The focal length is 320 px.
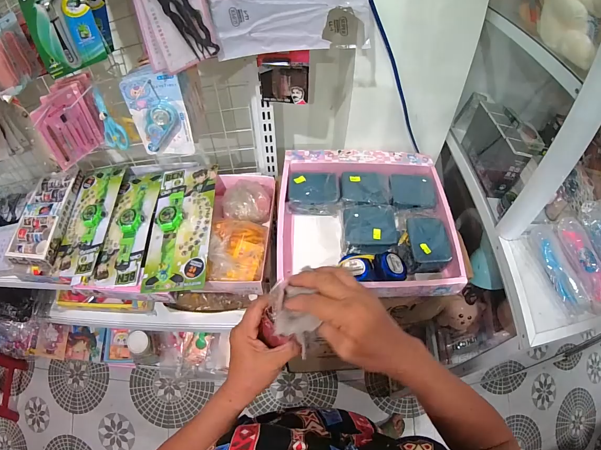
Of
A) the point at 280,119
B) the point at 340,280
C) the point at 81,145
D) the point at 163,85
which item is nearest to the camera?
the point at 340,280

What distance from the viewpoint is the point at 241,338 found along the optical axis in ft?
1.122

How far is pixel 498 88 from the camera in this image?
1.926 ft

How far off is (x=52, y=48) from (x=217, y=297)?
0.725 m

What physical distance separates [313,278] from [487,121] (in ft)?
1.707

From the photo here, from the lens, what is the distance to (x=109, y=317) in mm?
811

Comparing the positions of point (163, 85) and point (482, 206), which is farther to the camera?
point (482, 206)

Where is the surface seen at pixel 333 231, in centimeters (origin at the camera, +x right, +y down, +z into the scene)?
(6.2, 1.2, 61.3)

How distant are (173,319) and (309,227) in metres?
0.524

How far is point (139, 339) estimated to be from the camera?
98.7cm

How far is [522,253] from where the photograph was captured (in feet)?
1.549

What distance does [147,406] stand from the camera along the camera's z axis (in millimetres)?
1083

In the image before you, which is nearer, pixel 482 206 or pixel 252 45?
pixel 252 45

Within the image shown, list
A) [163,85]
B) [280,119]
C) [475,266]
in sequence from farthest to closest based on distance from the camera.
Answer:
[280,119], [475,266], [163,85]

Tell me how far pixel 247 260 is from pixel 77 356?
106.6 cm

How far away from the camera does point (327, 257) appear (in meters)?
0.583

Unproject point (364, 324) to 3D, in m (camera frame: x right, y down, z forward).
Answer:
(0.060, 0.090, 0.283)

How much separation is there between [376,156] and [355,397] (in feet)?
3.242

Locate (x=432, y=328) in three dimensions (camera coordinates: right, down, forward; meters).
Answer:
(0.363, 0.270, 0.789)

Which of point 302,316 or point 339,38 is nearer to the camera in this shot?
point 302,316

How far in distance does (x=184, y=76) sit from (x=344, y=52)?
12.94 inches

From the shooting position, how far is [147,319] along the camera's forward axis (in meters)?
0.844

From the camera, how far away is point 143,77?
0.403 metres
